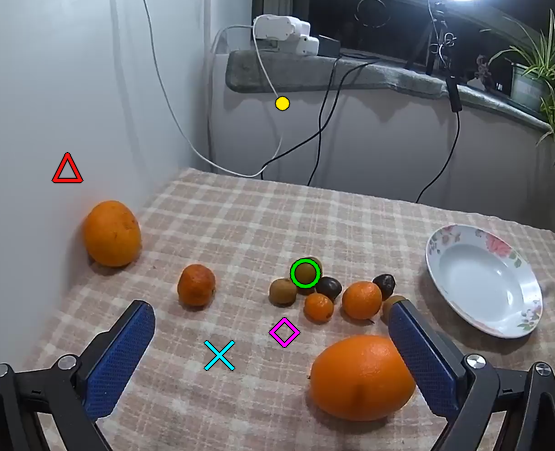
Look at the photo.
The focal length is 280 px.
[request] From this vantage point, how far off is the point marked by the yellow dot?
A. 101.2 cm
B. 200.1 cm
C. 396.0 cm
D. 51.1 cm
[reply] D
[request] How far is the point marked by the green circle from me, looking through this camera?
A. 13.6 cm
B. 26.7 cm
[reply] B
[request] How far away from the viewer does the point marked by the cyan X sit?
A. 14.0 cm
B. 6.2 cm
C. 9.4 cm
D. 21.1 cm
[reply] D
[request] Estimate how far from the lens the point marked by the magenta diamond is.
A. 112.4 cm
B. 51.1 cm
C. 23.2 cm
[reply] C
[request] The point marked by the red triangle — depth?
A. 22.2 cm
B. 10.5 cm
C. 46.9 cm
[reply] A
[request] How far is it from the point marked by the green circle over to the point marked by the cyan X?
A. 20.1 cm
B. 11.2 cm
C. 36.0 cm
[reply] B
